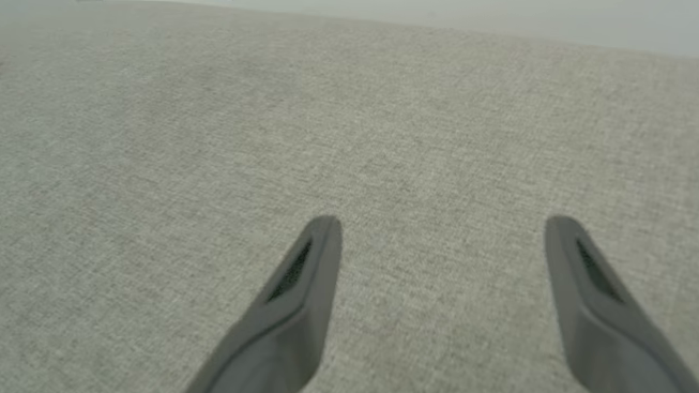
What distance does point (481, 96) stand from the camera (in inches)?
9.27

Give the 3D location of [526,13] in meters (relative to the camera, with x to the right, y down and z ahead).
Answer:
(0.153, -0.161, 0.438)

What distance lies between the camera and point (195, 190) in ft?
0.71

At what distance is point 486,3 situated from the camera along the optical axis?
17.99 inches

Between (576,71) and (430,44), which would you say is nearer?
(576,71)

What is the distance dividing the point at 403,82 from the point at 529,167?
93 millimetres

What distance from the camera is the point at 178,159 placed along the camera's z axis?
0.24 metres

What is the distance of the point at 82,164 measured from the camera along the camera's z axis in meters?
0.25

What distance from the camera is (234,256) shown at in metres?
0.18

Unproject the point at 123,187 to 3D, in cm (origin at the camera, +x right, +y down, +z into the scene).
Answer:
(-9.0, -0.4, 22.9)

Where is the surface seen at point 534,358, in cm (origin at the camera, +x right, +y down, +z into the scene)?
(4.8, 4.2, 13.0)

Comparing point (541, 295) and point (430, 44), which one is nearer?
point (541, 295)

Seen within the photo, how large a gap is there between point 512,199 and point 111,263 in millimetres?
141

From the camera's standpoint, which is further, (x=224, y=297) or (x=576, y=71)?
(x=576, y=71)

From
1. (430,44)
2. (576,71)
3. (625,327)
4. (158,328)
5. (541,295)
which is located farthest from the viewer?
(430,44)

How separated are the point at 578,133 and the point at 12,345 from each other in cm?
21.0

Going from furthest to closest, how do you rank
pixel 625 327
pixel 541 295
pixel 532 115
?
pixel 532 115 → pixel 541 295 → pixel 625 327

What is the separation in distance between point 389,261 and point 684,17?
1.145ft

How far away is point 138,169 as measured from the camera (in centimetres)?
23.9

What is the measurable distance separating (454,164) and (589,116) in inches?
2.59

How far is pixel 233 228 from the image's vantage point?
19.5 centimetres

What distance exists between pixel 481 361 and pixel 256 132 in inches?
5.96

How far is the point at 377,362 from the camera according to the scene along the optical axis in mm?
141
